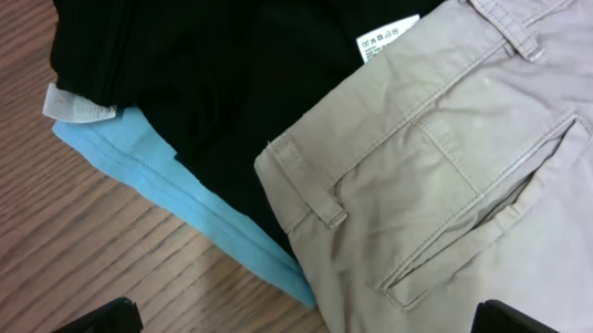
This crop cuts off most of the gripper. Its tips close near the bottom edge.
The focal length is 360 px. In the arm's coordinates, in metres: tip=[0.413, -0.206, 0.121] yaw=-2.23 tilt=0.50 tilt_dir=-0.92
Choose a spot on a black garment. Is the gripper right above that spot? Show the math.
Black garment: pixel (226, 58)
Spot straight below the gripper: (277, 257)
Gap right in the image: about -0.029 m
Gap up in the image: about 0.106 m
Image right, in the arm's axes = (cos(yaw), sin(yaw)) = (cos(-2.23), sin(-2.23)) = (-0.612, -0.790)
Image up, in the arm's axes = (-sin(yaw), cos(yaw)) = (0.790, -0.612)
Move = gap right * image right + gap up * image up = -0.029 * (-0.612, -0.790) + 0.106 * (0.790, -0.612) = (0.101, -0.042) m
Target = tip + move = (0.413, -0.206) + (0.101, -0.042) = (0.514, -0.248) m
Length of the move = sqrt(0.101^2 + (-0.042)^2) = 0.109 m
Lined up (within 0.02 m)? 0.109 >= 0.02, so no
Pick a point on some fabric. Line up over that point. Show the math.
Fabric: pixel (461, 178)
Spot straight below the gripper: (277, 257)
Gap right in the image: about 0.092 m
Gap up in the image: about 0.045 m
Image right, in the arm's axes = (cos(yaw), sin(yaw)) = (cos(-2.23), sin(-2.23)) = (-0.612, -0.790)
Image up, in the arm's axes = (-sin(yaw), cos(yaw)) = (0.790, -0.612)
Move = gap right * image right + gap up * image up = 0.092 * (-0.612, -0.790) + 0.045 * (0.790, -0.612) = (-0.021, -0.100) m
Target = tip + move = (0.413, -0.206) + (-0.021, -0.100) = (0.392, -0.306) m
Length of the move = sqrt((-0.021)^2 + (-0.100)^2) = 0.102 m
Lined up to begin with (within 0.02 m)? 0.102 >= 0.02, so no
